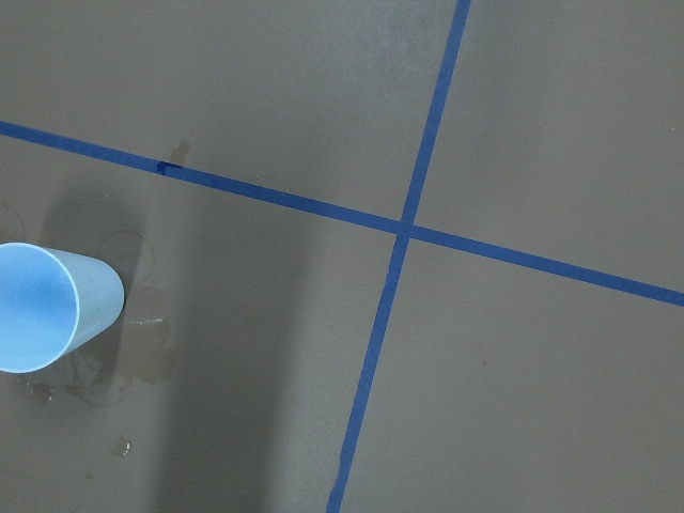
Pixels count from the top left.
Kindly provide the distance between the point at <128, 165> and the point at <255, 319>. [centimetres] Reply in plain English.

About 15.0cm, straight-line.

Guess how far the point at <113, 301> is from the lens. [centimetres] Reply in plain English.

It's roughly 35.3cm from the lens.

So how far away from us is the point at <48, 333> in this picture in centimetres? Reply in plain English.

35.3cm.

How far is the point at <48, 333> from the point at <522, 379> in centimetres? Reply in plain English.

~34.9cm

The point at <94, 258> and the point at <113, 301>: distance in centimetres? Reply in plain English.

Best guess: 4.4cm.

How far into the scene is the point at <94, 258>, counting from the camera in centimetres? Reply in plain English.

Its depth is about 37.2cm.

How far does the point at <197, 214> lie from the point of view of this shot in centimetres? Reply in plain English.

Roughly 37.1cm.

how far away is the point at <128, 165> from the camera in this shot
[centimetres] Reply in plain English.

The point at <128, 165> sits about 37.0cm away.

